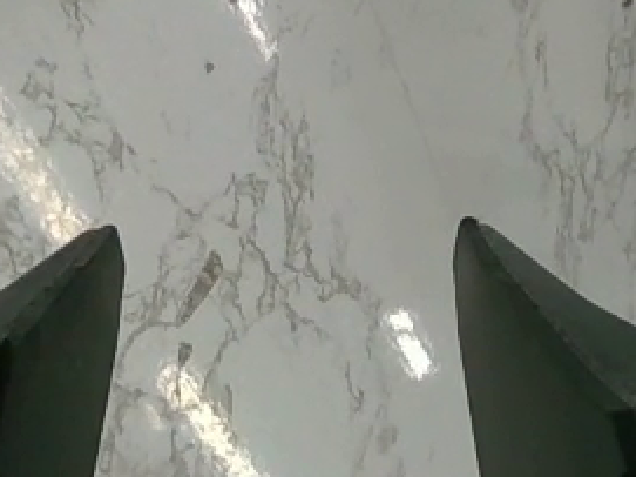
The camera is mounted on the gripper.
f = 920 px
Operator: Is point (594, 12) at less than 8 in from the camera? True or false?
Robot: false
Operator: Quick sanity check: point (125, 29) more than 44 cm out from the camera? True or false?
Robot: false
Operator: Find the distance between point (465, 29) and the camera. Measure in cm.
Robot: around 36.7 cm
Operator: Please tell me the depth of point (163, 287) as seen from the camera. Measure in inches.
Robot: around 11.4 in
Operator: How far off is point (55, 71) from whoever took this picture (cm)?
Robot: around 24.3 cm
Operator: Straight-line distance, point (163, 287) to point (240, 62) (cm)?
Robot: around 7.5 cm
